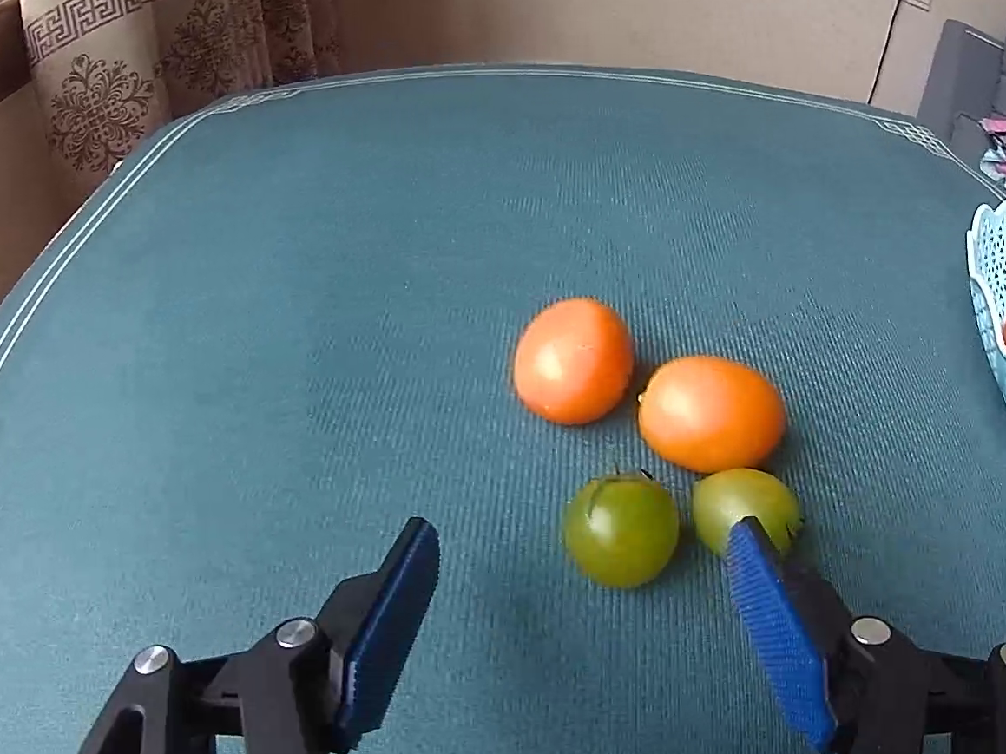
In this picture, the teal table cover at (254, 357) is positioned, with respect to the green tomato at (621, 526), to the left.
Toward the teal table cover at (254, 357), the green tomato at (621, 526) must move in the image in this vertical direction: up.
